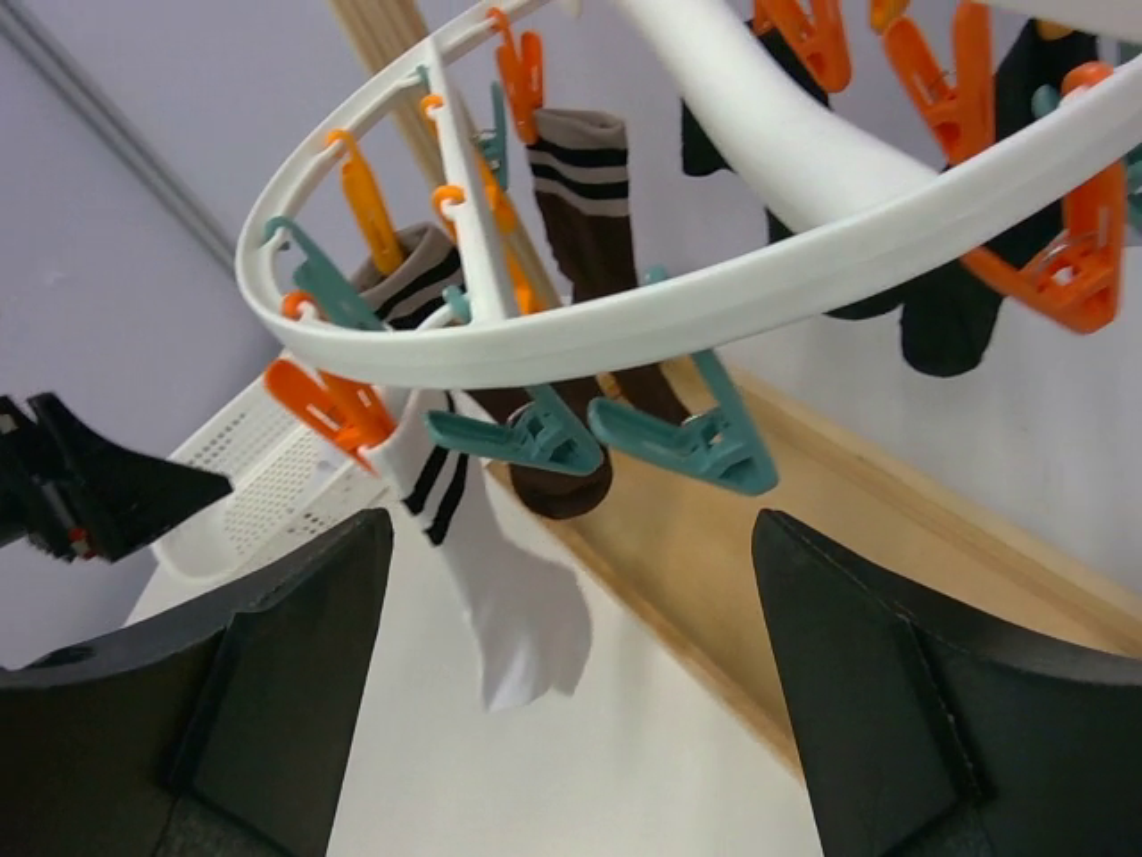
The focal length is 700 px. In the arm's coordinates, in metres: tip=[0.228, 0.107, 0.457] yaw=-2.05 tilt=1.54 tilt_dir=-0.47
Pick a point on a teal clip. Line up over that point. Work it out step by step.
Teal clip: pixel (545, 438)
Spot straight below the gripper: (798, 839)
Gap right in the picture ≈ -0.016 m
Gap up in the picture ≈ 0.046 m
Picture right, in the arm's axes = (cos(yaw), sin(yaw)) = (cos(-2.05), sin(-2.05)) = (-0.461, -0.887)
Picture up, in the arm's axes = (-sin(yaw), cos(yaw)) = (0.887, -0.461)
Move = gap right · picture right + gap up · picture up = -0.016 · (-0.461, -0.887) + 0.046 · (0.887, -0.461) = (0.048, -0.007) m
Target = tip + move = (0.228, 0.107) + (0.048, -0.007) = (0.276, 0.100) m
Length of the move = √(0.048² + (-0.007)²) = 0.049 m
Lined up before moving (within 0.02 m)? 0.049 ≥ 0.02, so no
